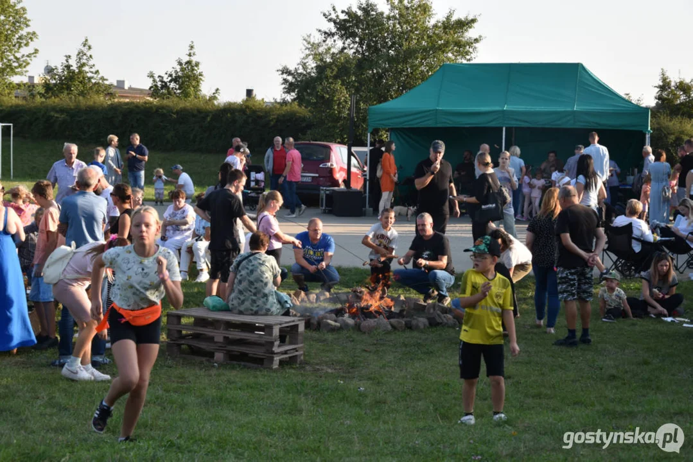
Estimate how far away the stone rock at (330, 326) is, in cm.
946.9
